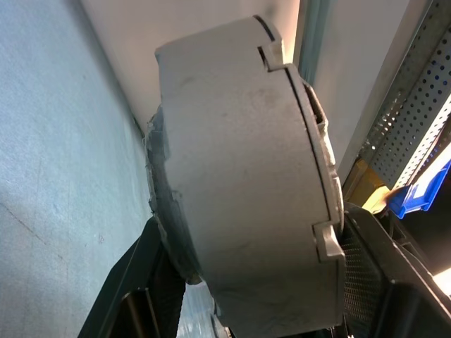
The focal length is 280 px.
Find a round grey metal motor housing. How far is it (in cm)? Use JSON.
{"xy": [246, 203], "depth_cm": 6.4}
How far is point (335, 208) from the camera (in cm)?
6.5
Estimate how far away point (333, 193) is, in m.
0.065
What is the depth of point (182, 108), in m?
0.070
